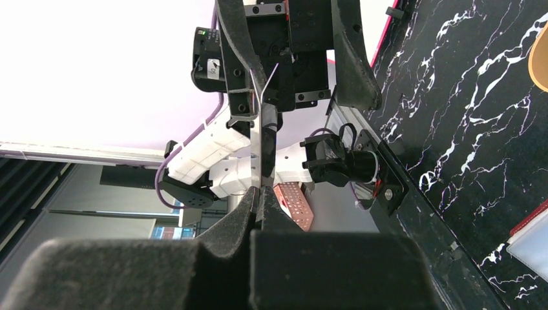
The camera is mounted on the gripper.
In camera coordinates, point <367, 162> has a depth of 52.4 cm.
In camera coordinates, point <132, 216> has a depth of 303.7 cm.
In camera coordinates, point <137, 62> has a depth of 66.3 cm.
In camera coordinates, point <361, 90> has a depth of 20.6 cm.
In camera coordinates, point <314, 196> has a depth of 89.0 cm.
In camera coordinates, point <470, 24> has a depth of 36.4 cm.
